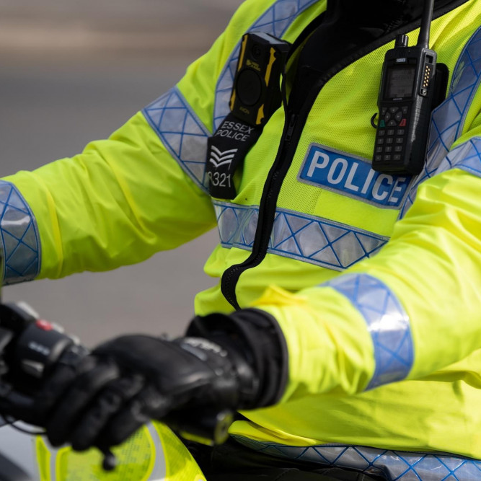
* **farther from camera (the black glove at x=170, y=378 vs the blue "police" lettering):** The blue "police" lettering.
